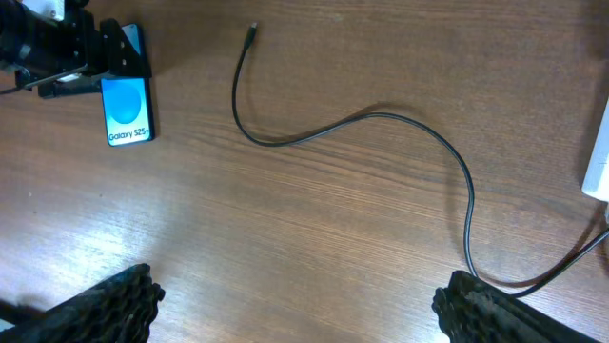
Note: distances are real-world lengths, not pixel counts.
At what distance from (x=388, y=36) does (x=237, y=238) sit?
0.294 m

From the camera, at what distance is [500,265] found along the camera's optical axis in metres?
0.309

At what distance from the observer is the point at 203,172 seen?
399 mm

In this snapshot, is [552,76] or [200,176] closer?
[552,76]

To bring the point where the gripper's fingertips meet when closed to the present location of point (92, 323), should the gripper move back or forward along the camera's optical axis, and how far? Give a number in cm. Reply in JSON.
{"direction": "back", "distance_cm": 2.6}

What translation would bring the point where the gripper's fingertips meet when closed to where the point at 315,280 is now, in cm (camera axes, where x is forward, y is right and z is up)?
(26.7, 1.6, -9.4)

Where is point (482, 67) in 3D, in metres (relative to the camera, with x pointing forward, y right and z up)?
(0.309, 0.183, 0.104)

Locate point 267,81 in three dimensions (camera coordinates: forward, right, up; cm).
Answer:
(37.2, -4.1, 10.7)

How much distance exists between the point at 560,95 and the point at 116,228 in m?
0.555

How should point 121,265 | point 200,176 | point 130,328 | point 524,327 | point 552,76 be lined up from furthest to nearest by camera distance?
point 121,265 → point 200,176 → point 552,76 → point 130,328 → point 524,327

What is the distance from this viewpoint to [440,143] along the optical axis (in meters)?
0.322

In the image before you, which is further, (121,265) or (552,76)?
(121,265)

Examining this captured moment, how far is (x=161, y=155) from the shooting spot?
41.6 centimetres

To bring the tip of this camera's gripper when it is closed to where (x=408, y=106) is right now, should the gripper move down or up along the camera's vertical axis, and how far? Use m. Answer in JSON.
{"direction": "up", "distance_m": 0.103}

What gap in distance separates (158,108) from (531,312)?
1.448 feet

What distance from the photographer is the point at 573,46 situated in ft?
0.947

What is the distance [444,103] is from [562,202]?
14.5 centimetres

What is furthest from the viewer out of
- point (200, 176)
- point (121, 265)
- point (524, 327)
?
point (121, 265)

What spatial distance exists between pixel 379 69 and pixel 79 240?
0.487 meters

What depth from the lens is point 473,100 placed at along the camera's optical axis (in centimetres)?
31.2

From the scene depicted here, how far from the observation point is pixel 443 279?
0.324 m

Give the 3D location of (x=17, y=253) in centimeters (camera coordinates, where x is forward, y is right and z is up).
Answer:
(49.5, -46.0, -13.5)

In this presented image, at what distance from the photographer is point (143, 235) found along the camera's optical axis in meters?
0.427

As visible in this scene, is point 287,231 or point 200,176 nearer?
point 287,231

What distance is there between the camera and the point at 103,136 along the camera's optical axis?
17.42 inches

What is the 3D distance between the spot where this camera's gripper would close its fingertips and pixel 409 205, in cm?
26.4

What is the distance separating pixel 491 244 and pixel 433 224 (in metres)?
0.058
